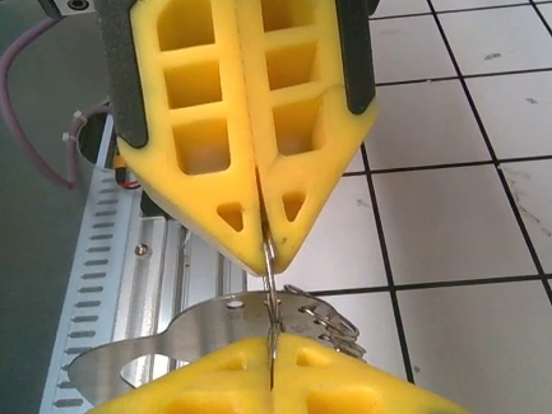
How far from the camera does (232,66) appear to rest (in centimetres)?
9.4

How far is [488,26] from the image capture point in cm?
49.3

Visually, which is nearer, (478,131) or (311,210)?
(311,210)

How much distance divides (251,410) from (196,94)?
61 millimetres

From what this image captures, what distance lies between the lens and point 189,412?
73mm

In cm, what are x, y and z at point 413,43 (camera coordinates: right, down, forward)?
(13.4, -15.9, 48.5)

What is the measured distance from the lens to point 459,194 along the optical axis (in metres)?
0.383

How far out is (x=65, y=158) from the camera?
0.433 meters

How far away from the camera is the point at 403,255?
35.8cm

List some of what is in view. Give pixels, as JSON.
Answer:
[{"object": "thin wire keyring", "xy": [268, 247]}]

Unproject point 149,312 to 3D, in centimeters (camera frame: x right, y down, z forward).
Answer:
(-8.6, 7.2, 34.5)

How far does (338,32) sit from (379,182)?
0.307 metres

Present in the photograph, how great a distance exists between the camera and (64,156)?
0.435 m

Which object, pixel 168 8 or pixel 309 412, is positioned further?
pixel 168 8

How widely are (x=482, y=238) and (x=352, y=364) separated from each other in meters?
0.312

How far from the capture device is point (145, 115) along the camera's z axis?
9.3 cm

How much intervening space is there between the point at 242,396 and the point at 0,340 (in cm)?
33.5

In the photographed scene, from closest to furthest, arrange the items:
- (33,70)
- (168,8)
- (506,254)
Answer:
(168,8), (506,254), (33,70)
